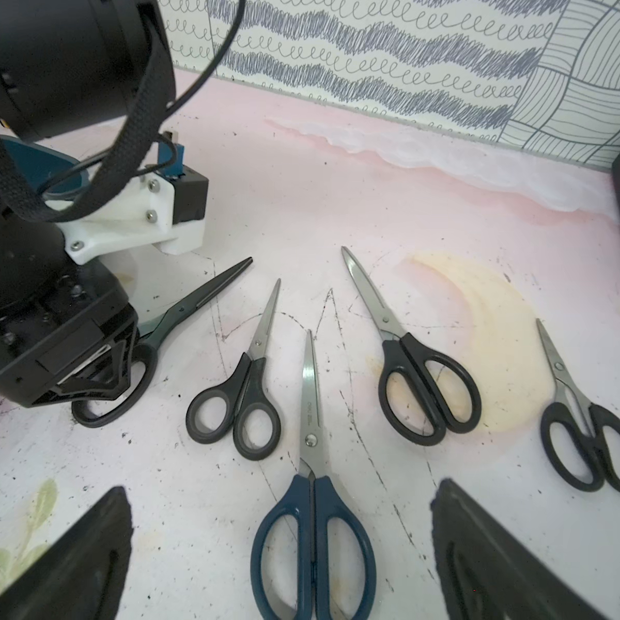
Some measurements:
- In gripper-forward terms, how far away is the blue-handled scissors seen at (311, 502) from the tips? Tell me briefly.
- 0.075 m forward.
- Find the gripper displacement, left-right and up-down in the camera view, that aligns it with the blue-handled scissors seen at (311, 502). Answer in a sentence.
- That's 0.019 m right and 0.105 m down.
